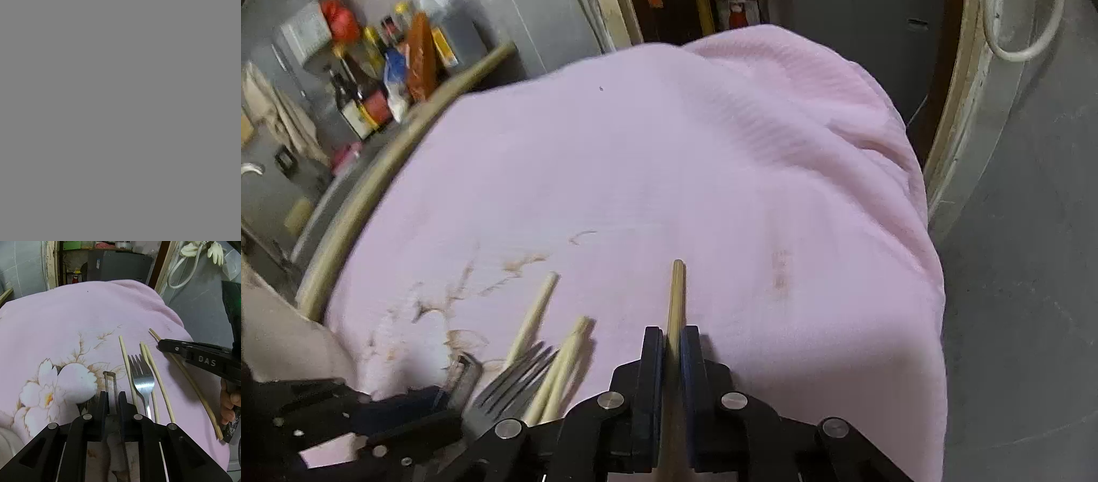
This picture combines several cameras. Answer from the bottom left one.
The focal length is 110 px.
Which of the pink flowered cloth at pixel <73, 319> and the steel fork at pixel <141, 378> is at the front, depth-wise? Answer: It looks like the steel fork is nearer.
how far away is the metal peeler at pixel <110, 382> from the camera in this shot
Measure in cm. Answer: 13.4 cm or so.
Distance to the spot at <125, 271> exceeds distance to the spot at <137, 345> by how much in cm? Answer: The spot at <125, 271> is farther by 62.4 cm.
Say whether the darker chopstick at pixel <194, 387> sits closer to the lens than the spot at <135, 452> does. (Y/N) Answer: N
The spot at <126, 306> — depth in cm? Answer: The camera is 22.6 cm from the spot at <126, 306>.
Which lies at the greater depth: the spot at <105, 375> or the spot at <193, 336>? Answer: That would be the spot at <193, 336>.
